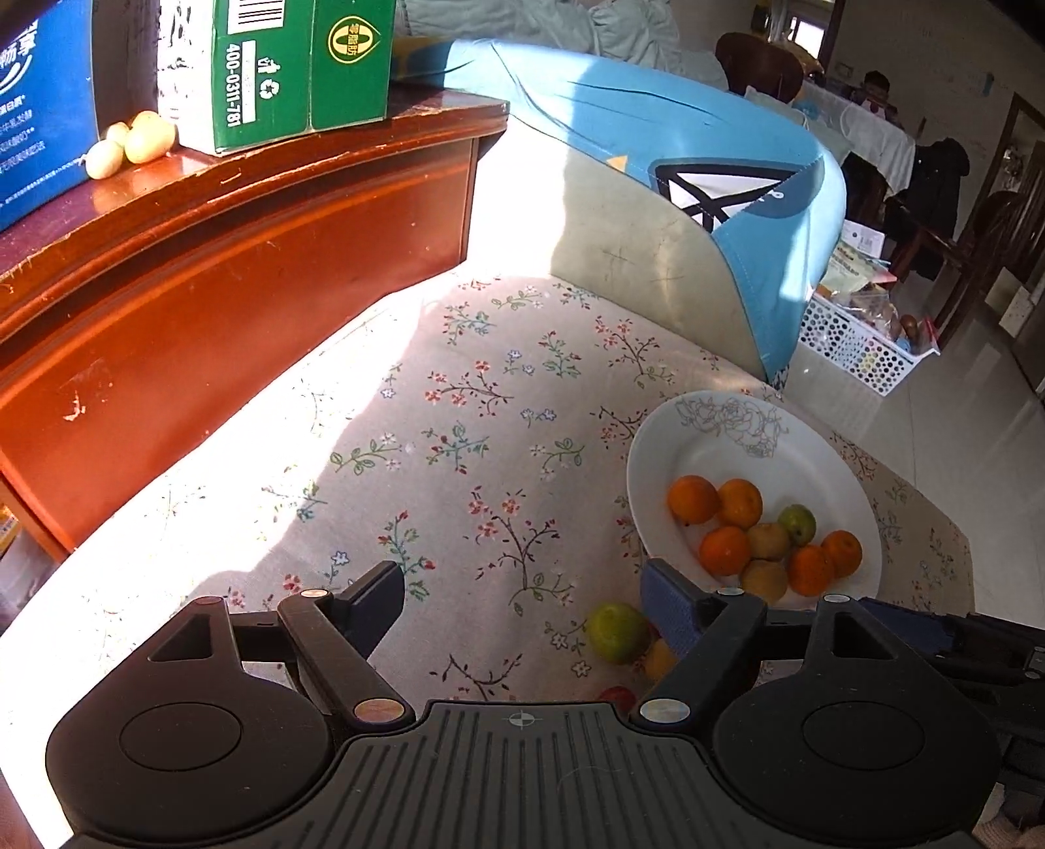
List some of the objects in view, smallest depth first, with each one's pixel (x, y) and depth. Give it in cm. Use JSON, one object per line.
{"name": "yellow fruit", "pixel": [659, 659], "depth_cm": 21.5}
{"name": "green fruit", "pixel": [619, 633], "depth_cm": 21.7}
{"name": "brown round fruit", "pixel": [766, 580], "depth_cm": 24.3}
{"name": "orange fruit", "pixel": [810, 573], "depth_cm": 24.9}
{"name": "orange fruit", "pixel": [725, 551], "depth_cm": 25.2}
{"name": "brown round fruit", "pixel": [770, 541], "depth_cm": 25.7}
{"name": "orange fruit", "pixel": [842, 549], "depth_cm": 25.9}
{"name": "green fruit", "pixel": [800, 524], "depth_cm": 26.6}
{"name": "orange fruit", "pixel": [692, 499], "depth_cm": 27.2}
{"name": "orange fruit", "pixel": [741, 501], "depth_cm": 27.3}
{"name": "white plate", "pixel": [719, 437], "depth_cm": 33.6}
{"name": "white plastic basket", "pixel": [851, 344], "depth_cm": 103.4}

